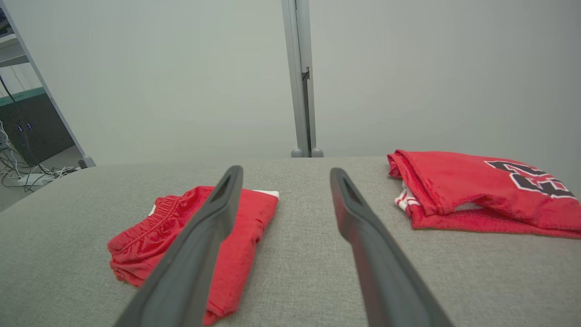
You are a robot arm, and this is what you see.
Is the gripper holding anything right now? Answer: No, its fingers are open with nothing between them.
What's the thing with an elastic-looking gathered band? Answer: It's a folded red garment, probably a pair of shorts.
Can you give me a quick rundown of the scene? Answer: Two folded red fabric items, which look like clothing, are lying on a grey surface, one on the left and one on the right. Pale panels stand behind them, and some loose cables and a dark cabinet show at the far left. Two dark gripper fingers reach in from the bottom.
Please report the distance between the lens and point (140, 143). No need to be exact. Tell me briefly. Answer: Around 89 centimeters.
